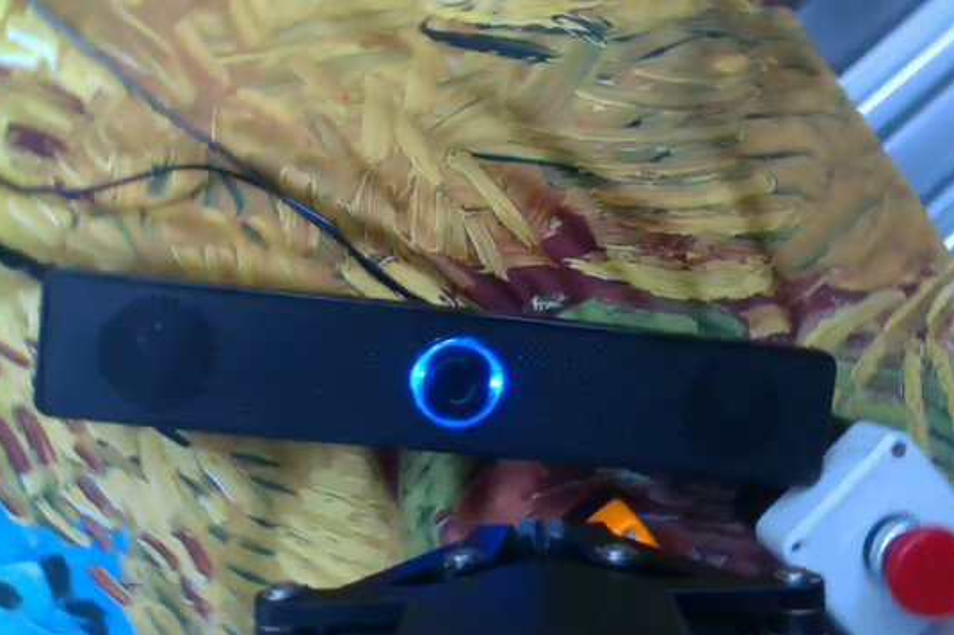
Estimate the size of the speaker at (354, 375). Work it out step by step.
True size ≈ 32.0 cm
Opposite edges: (39, 344), (829, 424)
Size in pixels = √((829 − 39)² + (424 − 344)²) = 794 px
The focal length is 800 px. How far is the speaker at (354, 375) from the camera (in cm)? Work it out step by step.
Depth = focal length × true size / size in pixels = 800 × 32.0 / 794 = 32.2 cm
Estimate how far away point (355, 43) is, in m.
0.372
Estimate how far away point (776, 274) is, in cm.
39.9
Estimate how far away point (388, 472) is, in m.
0.377
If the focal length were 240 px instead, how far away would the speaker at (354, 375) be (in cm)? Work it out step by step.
Depth = focal length × true size / size in pixels = 240 × 32.0 / 794 = 9.7 cm
